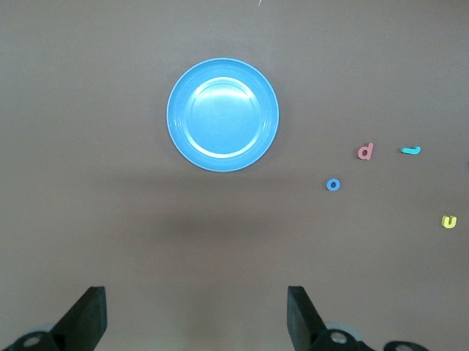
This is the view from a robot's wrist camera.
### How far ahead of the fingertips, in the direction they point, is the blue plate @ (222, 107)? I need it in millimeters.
approximately 409 millimeters

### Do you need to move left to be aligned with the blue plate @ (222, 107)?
no

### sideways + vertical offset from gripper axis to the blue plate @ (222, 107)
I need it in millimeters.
right 20 millimeters, then up 152 millimeters

